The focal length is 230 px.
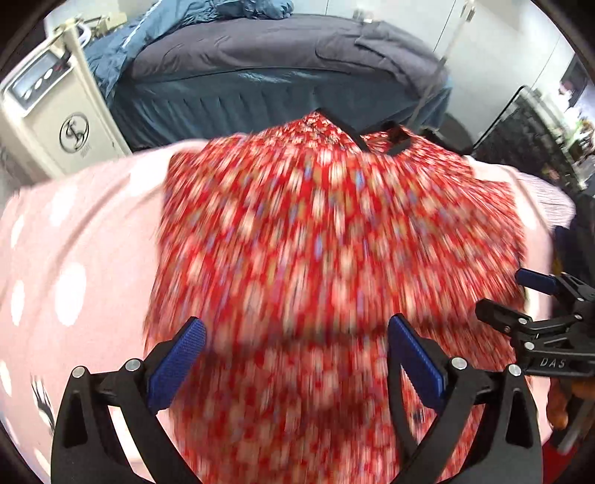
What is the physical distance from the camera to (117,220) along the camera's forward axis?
0.228 metres

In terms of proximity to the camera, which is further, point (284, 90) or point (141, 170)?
point (284, 90)

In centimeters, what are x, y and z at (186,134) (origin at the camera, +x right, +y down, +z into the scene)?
(-50.3, -54.7, 87.8)

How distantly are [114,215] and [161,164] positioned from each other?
0.314 feet

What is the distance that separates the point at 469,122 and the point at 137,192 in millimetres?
1577

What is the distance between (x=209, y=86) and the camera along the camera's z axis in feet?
2.028

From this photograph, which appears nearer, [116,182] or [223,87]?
[116,182]

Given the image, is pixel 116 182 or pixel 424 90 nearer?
pixel 116 182

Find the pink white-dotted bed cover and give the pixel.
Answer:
(82, 238)

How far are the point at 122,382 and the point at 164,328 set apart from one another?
0.260ft

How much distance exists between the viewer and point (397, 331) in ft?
0.332

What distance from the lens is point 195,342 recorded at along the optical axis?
4.01 inches

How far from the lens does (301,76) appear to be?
51.8cm

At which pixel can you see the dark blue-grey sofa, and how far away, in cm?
(268, 75), 53.9 cm

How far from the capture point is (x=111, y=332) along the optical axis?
0.594 feet

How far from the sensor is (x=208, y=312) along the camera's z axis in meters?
0.137

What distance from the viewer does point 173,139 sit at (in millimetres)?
927

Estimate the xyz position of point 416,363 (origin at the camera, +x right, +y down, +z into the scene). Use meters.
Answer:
(0.051, 0.047, 0.080)

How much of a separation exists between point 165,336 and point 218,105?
0.858m
